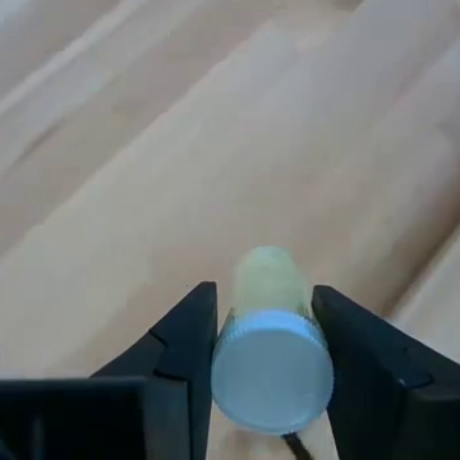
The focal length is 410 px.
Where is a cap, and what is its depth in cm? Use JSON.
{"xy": [272, 368], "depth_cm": 8.2}
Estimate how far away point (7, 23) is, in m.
0.336
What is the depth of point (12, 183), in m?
0.332
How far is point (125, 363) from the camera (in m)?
0.064
